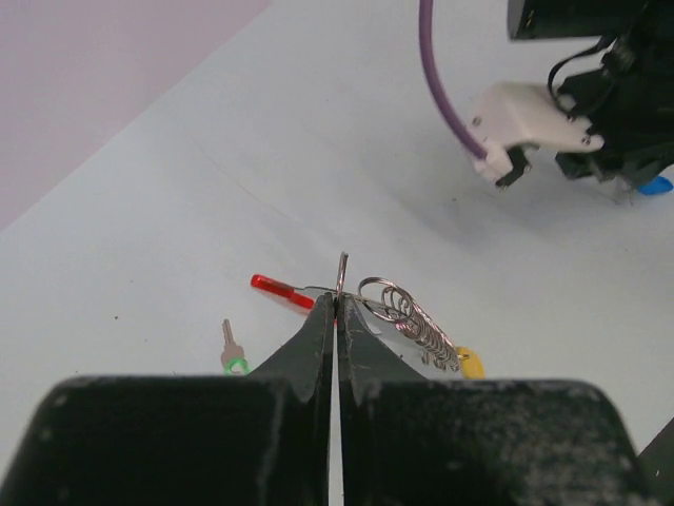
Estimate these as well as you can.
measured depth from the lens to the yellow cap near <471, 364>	35.1cm
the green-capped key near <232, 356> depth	41.3cm
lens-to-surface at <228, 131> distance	55.0cm
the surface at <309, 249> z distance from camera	44.2cm
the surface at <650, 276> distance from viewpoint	34.3cm
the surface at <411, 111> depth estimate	48.2cm
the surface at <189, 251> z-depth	48.4cm
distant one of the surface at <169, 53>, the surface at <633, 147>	the surface at <169, 53>
